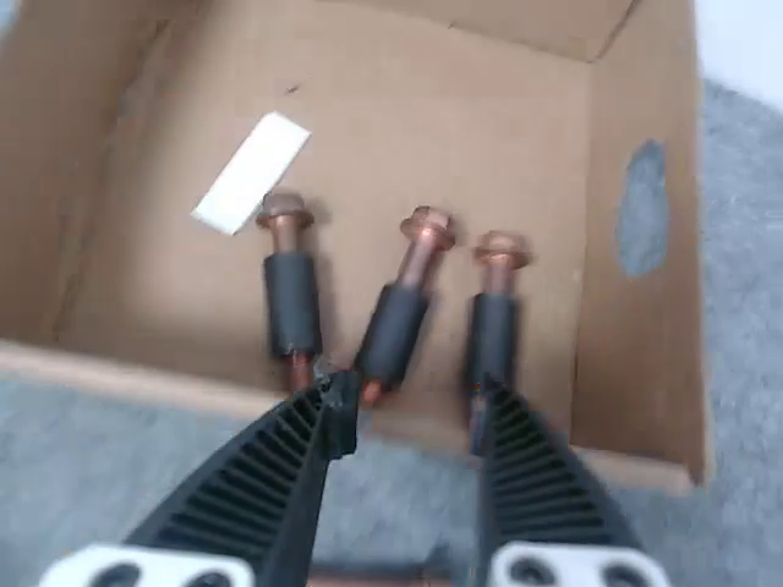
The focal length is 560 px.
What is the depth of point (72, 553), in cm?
16.9
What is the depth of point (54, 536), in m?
0.169
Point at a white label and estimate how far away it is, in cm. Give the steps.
Position in the image: (251, 171)
Edges: (212, 227), (290, 120)
Apparent span = √((290 - 212)² + (227 - 120)²) = 132 px
Real span ≈ 5.3 cm
Depth = focal length × real span / apparent span = 560 × 5.3 / 132 = 22.5 cm
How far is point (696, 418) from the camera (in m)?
0.147
